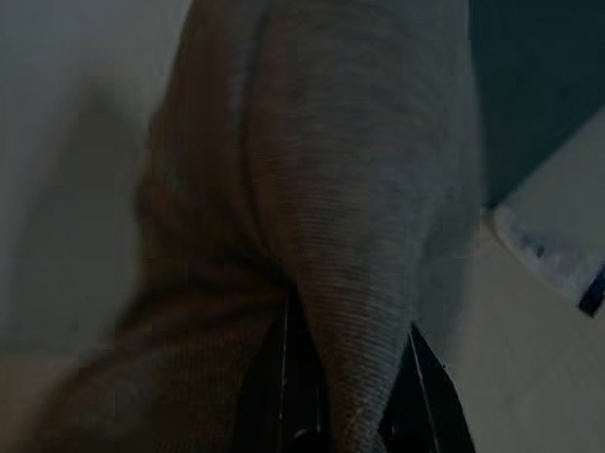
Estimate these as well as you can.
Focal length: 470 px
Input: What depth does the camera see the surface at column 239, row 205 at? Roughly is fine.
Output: 4in
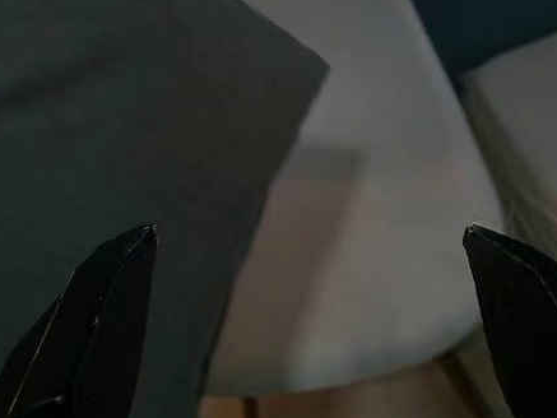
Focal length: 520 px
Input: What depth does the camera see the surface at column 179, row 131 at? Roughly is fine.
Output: 12in
